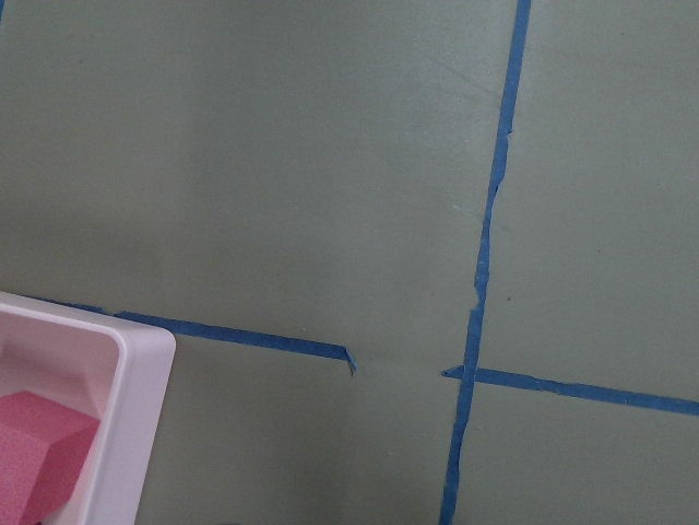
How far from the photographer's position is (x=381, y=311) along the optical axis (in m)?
0.369

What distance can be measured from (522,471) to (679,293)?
0.172 m

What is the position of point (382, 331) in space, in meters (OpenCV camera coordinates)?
(0.023, 0.052, 0.368)

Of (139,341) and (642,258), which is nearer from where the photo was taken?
(139,341)

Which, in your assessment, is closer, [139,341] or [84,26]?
[139,341]

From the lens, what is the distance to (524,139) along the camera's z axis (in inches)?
14.77

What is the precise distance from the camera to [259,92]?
383mm

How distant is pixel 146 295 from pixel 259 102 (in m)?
0.167

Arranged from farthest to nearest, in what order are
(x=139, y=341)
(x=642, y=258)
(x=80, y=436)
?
1. (x=642, y=258)
2. (x=80, y=436)
3. (x=139, y=341)

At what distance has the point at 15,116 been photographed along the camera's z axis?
38.6 cm

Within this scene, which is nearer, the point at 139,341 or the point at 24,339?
the point at 139,341

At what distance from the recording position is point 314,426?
365mm

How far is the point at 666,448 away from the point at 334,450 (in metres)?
0.237

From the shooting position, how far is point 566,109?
37.6 centimetres

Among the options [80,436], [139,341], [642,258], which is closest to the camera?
[139,341]

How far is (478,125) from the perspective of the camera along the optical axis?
37.7cm

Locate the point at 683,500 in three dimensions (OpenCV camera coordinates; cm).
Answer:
(23.6, 17.0, 35.6)

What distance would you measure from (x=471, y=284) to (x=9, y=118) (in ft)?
1.223

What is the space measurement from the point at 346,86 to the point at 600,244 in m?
0.221

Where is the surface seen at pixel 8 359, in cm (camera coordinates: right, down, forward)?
(-25.4, 7.3, 37.3)

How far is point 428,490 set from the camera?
1.181 feet

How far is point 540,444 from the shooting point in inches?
14.18

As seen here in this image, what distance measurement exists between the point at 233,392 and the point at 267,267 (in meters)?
0.094
